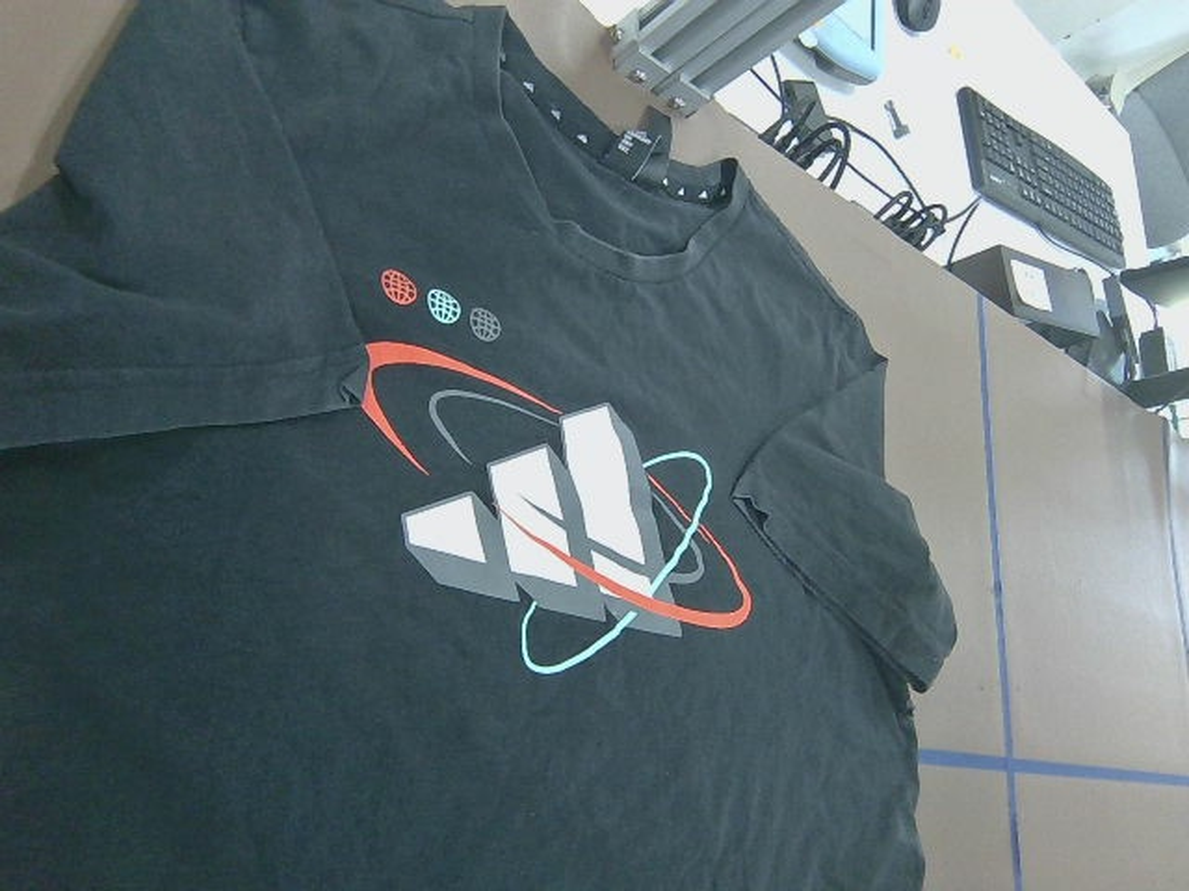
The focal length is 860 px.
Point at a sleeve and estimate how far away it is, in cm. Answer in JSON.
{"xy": [814, 496], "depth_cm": 53.2}
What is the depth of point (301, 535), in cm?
34.3
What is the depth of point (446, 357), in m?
0.403
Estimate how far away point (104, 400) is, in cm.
29.6
